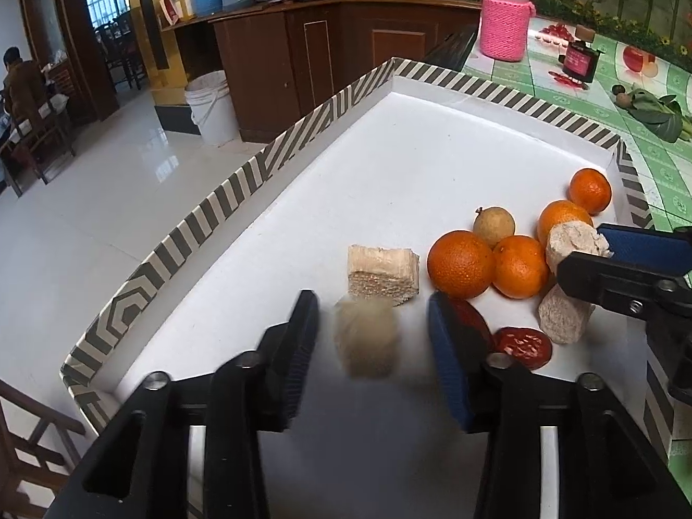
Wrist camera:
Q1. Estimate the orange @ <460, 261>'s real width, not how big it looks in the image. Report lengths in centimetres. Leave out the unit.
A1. 3.1

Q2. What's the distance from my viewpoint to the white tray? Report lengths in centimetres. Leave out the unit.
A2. 9.6

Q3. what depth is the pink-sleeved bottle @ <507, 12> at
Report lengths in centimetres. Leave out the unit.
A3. 36.6

